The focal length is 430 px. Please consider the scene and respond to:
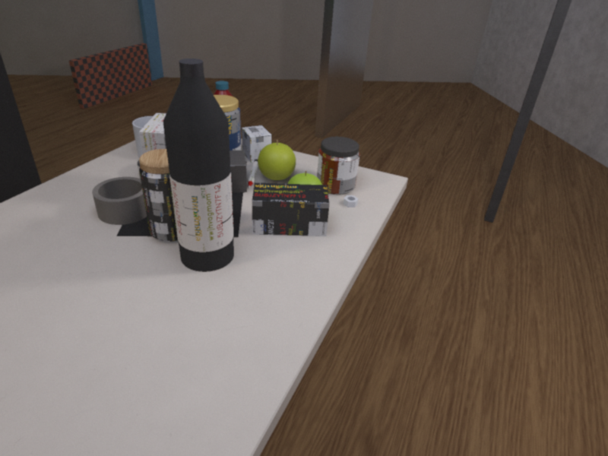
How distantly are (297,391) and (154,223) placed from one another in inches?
29.85

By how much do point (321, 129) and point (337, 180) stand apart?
2024 millimetres

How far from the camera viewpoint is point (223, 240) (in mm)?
674

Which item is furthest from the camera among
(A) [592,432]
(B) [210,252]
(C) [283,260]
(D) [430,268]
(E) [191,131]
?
(D) [430,268]

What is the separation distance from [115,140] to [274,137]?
98.4 centimetres

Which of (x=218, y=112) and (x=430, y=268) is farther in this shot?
(x=430, y=268)

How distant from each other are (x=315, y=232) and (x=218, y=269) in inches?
7.50

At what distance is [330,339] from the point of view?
143.4cm

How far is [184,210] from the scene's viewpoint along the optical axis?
0.633 meters

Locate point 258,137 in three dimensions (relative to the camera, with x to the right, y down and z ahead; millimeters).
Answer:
(-106, -208, 1004)

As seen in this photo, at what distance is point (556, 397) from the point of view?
129.3 centimetres

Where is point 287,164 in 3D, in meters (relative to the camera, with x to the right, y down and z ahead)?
(-0.035, -0.135, 0.921)

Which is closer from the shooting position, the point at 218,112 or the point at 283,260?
the point at 218,112

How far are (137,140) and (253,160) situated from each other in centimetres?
26.3

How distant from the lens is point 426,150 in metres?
2.808

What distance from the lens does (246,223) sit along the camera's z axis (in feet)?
2.672

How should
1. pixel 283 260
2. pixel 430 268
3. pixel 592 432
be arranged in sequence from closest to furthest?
pixel 283 260 < pixel 592 432 < pixel 430 268

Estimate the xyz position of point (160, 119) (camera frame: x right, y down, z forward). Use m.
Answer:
(-0.262, -0.198, 0.795)

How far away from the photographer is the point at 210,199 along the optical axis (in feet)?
2.041

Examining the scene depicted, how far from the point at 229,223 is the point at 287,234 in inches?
5.62

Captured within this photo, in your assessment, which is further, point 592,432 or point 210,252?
point 592,432

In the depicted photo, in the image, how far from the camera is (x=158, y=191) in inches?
27.13

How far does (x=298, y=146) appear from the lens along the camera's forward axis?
274.5cm
